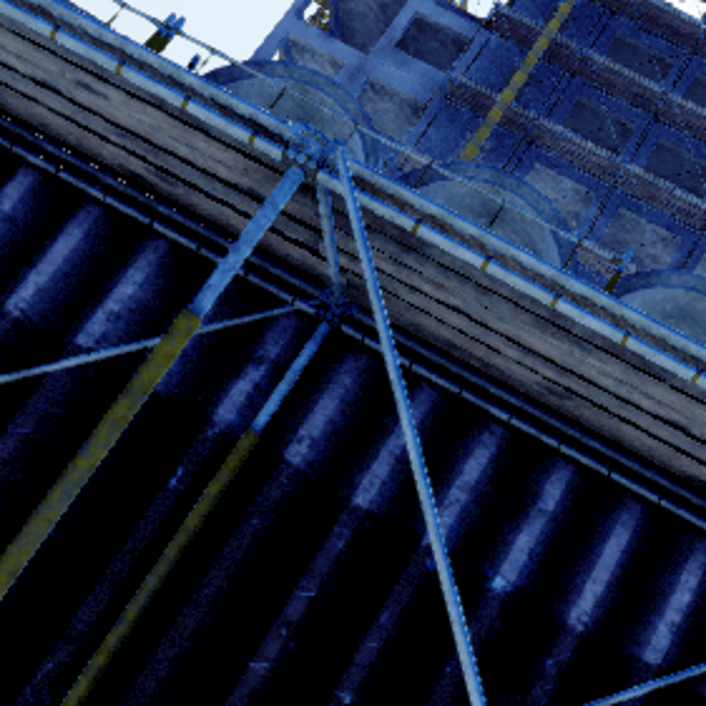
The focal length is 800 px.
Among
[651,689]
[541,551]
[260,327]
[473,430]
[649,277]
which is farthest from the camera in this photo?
[649,277]

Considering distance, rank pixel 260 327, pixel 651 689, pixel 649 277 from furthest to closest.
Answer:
pixel 649 277, pixel 260 327, pixel 651 689

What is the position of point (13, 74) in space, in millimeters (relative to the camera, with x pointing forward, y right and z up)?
(5316, -1891, 1534)

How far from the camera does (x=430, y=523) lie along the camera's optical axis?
3109mm

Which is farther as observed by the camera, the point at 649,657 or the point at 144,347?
the point at 144,347

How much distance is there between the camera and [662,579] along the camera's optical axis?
463cm

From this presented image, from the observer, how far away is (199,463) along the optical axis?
503cm

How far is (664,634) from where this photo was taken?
174 inches

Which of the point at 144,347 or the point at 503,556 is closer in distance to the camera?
the point at 503,556

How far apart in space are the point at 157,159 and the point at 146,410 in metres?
1.47

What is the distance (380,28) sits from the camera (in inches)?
1628

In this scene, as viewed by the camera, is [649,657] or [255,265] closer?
[649,657]

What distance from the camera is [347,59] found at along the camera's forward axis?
37271mm

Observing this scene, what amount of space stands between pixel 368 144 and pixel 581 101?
107ft

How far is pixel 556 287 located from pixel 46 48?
3.01 metres

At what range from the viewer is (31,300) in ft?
18.2

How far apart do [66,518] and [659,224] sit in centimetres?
3250

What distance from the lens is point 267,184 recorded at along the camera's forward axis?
4637 mm

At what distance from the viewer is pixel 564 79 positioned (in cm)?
3654

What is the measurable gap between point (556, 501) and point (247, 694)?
2159 millimetres

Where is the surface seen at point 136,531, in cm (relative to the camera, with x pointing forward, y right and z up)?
(487, -126, -107)

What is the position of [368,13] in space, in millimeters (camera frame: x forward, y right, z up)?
(41052, 1058, 15373)

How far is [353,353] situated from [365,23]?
39.5 metres
